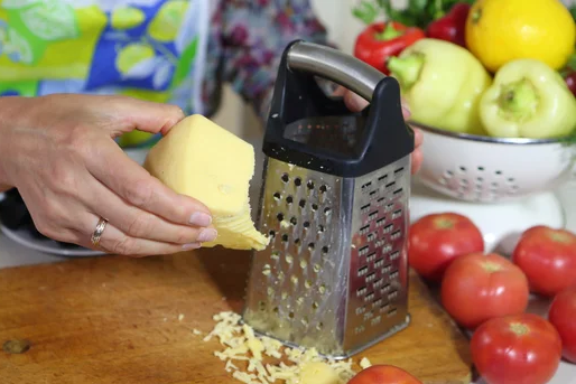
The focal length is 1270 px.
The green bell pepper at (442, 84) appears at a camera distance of 107.8 centimetres.
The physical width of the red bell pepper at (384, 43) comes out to 6.3 centimetres.
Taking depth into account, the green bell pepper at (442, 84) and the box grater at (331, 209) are 19.3 centimetres apart.
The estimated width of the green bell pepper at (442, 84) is 7.3 centimetres.
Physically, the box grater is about 23.5 centimetres in length.
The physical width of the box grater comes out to 11.4 centimetres.
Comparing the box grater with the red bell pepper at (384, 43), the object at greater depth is the red bell pepper.
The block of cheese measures 6.0 centimetres across.
